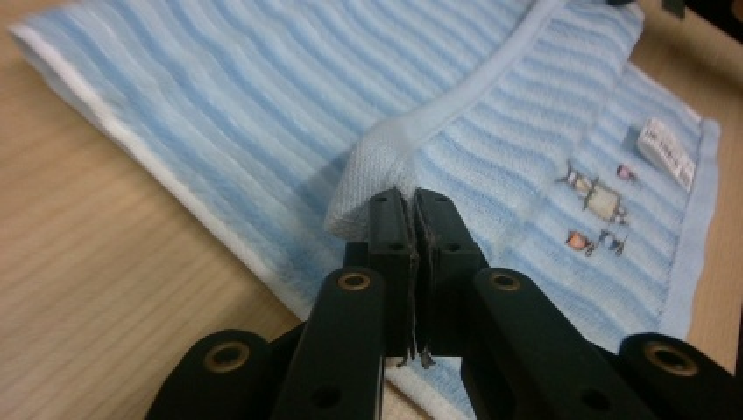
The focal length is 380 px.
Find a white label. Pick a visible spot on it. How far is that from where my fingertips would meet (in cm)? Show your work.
Where the fingertips would meet: pixel (404, 235), depth ≈ 11.4 cm
White label: pixel (668, 151), depth ≈ 21.6 cm
Ahead = object depth - fingertip depth = 21.6 - 11.4 = 10.2 cm
Right of the fingertips ≈ 16.0 cm
Down from the fingertips ≈ -4.1 cm
Total distance = √(ahead² + right² + down²) = √(10.2² + 16.0² + (-4.1)²) = 19.4 cm
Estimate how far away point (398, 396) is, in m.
0.111
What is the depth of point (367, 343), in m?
0.058
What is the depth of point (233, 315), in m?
0.117
